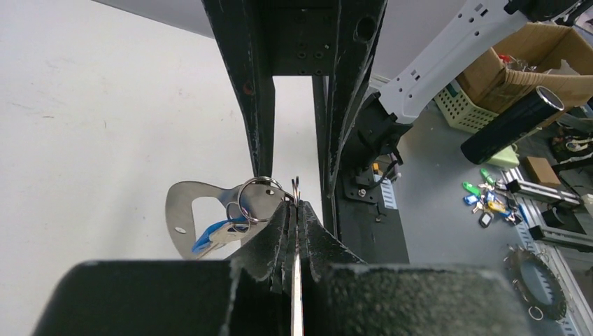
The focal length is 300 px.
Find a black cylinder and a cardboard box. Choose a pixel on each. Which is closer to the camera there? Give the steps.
Black cylinder: at (512, 126), depth ≈ 68.0 cm
Cardboard box: at (535, 59), depth ≈ 84.5 cm
Depths: 68.0 < 84.5
Answer: black cylinder
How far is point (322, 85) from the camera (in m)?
0.689
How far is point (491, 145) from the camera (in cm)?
72.6
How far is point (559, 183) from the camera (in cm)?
256.0
